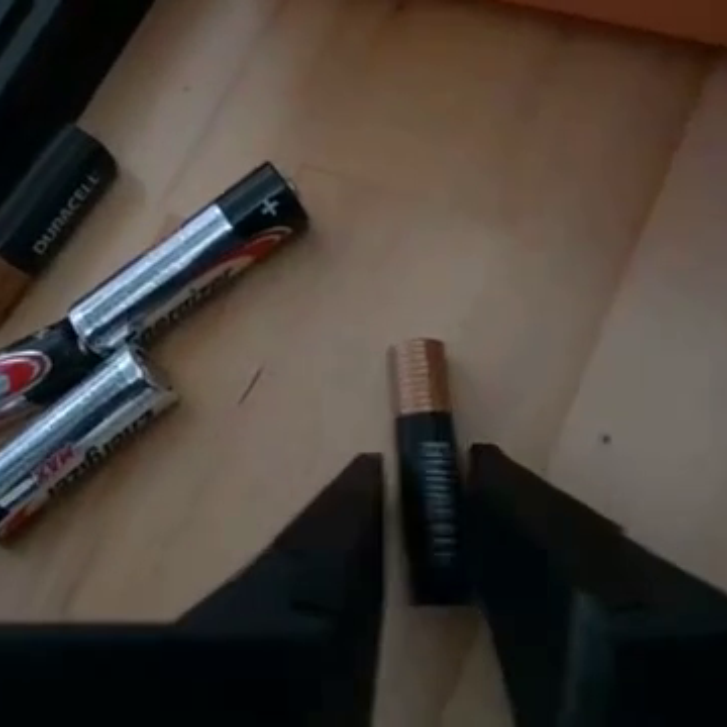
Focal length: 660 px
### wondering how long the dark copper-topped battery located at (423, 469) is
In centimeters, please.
My estimate is 4 cm.

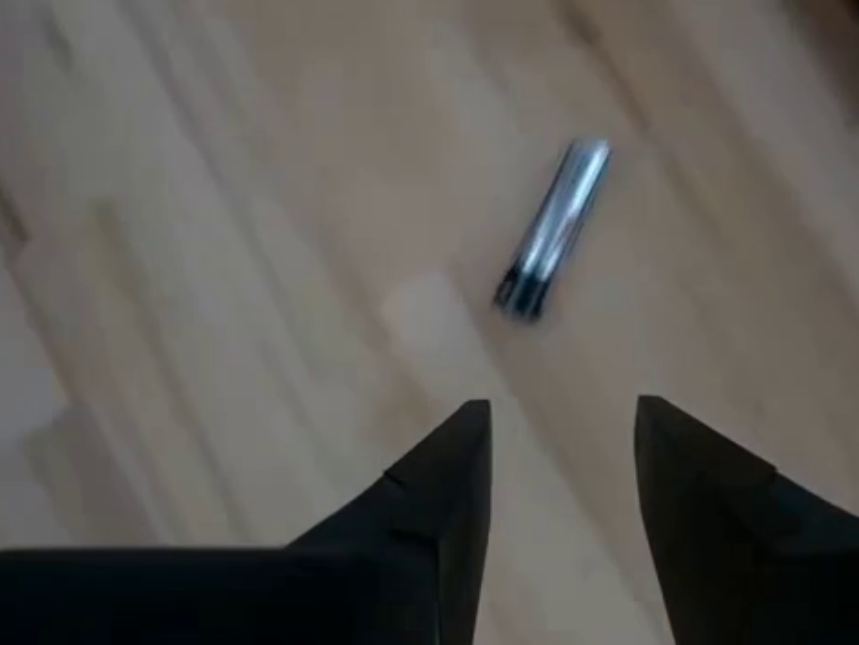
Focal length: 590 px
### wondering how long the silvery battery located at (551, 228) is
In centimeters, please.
My estimate is 5 cm.

